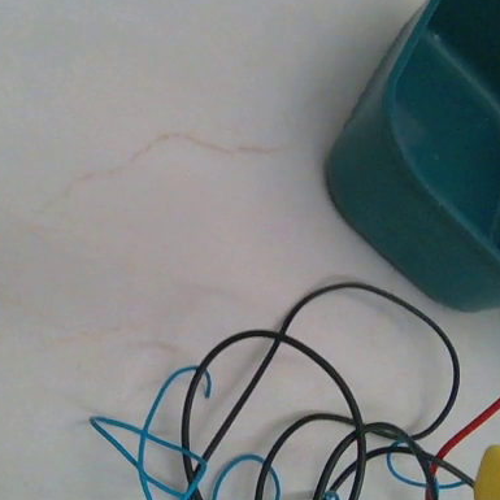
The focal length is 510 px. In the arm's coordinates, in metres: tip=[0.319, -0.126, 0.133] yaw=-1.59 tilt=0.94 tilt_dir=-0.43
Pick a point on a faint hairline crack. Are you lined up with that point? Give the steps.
Faint hairline crack: at (246, 148)
Going straight down, the gripper lands at: (70, 481)
Offset right in the image ≈ 0.079 m
Offset up in the image ≈ 0.173 m
Image right, in the arm's axes = (cos(yaw), sin(yaw)) = (cos(-1.59), sin(-1.59)) = (-0.019, -1.000)
Image up, in the arm's axes = (-sin(yaw), cos(yaw)) = (1.000, -0.019)
Move = offset right × image right + offset up × image up = 0.079 × (-0.019, -1.000) + 0.173 × (1.000, -0.019) = (0.171, -0.082) m
Target = tip + move = (0.319, -0.126) + (0.171, -0.082) = (0.490, -0.208) m
Distance to move = √(0.171² + (-0.082)²) = 0.190 m
Lined up (within 0.02 m)? 0.190 ≥ 0.02, so no
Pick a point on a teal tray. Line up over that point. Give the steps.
Teal tray: at (468, 161)
Going straight down, the gripper lands at: (70, 481)
Offset right in the image ≈ 0.266 m
Offset up in the image ≈ 0.220 m
Image right, in the arm's axes = (cos(yaw), sin(yaw)) = (cos(-1.59), sin(-1.59)) = (-0.019, -1.000)
Image up, in the arm's axes = (-sin(yaw), cos(yaw)) = (1.000, -0.019)
Move = offset right × image right + offset up × image up = 0.266 × (-0.019, -1.000) + 0.220 × (1.000, -0.019) = (0.215, -0.270) m
Target = tip + move = (0.319, -0.126) + (0.215, -0.270) = (0.534, -0.396) m
Distance to move = √(0.215² + (-0.270)²) = 0.345 m
Lined up before the move (within 0.02 m)? 0.345 ≥ 0.02, so no
